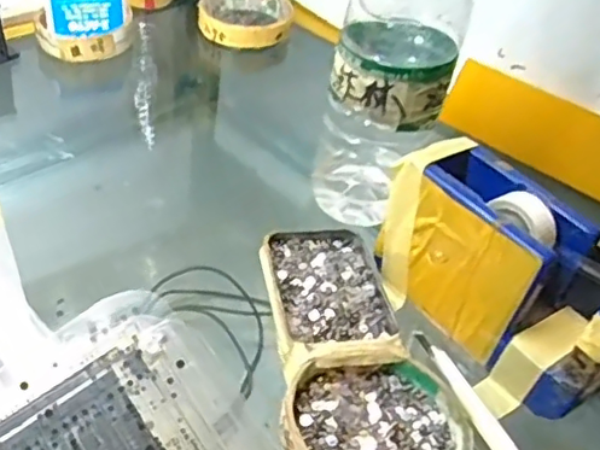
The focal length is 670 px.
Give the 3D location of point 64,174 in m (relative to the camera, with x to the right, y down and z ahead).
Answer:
(-0.249, -0.054, 0.685)

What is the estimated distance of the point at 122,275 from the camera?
90.4 centimetres

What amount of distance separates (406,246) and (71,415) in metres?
0.219

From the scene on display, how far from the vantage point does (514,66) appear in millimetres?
537

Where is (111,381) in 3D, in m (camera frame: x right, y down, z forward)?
(-0.066, 0.055, 0.227)

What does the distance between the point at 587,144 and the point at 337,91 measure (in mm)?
194

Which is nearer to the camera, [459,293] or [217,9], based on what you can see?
[459,293]

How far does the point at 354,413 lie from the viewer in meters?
0.322

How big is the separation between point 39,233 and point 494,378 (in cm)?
49.1

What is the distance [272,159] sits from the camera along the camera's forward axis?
826mm

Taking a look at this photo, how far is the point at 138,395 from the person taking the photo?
22.7cm

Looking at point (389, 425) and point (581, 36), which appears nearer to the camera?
point (389, 425)

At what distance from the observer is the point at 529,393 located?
0.349 m

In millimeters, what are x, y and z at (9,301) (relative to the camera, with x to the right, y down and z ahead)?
(-157, 41, 344)

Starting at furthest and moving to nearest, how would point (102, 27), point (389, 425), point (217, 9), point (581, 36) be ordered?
point (217, 9) → point (102, 27) → point (581, 36) → point (389, 425)

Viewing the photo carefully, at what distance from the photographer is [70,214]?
69.2cm

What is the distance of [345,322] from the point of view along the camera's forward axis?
14.49 inches

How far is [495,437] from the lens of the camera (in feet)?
1.091

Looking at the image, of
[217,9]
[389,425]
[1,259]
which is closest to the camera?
[389,425]

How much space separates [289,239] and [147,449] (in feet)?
0.665

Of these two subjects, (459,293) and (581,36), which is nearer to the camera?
(459,293)

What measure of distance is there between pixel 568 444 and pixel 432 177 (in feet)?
0.939
